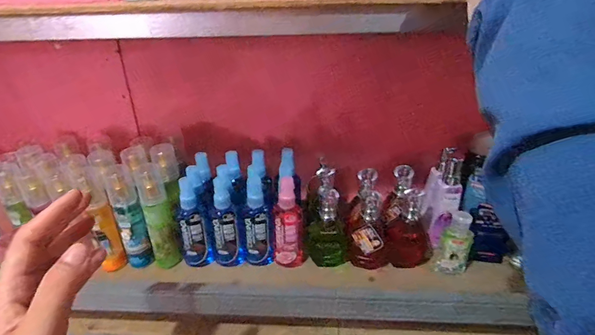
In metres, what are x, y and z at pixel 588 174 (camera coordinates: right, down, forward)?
(0.192, 0.004, 0.246)

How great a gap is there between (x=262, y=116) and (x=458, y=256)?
37.5cm

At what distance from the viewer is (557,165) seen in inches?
10.18

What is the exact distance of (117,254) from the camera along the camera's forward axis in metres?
0.51

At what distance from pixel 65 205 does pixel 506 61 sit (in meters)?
0.33

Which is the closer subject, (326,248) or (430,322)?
(430,322)

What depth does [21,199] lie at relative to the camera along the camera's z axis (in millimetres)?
462

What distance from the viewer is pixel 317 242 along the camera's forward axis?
1.716ft

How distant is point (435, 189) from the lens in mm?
534

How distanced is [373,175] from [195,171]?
0.26 metres

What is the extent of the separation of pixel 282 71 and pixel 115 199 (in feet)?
1.06

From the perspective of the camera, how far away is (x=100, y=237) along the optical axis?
0.48 metres

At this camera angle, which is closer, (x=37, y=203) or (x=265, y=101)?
(x=37, y=203)

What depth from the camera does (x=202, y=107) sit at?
0.62 meters

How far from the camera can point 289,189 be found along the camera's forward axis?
0.48 m

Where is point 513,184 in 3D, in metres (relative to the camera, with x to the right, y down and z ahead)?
(0.172, 0.013, 0.293)

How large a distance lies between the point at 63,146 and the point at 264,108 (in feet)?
1.08

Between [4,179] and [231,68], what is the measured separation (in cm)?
36.7

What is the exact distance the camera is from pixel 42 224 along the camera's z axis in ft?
0.73

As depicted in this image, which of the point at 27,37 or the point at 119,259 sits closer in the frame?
the point at 27,37

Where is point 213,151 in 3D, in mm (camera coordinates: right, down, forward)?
(-158, -31, 648)

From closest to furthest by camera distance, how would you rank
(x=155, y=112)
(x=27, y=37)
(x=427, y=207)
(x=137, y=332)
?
(x=27, y=37) → (x=137, y=332) → (x=427, y=207) → (x=155, y=112)

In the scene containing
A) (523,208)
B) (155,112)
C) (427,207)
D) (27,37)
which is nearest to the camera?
(523,208)
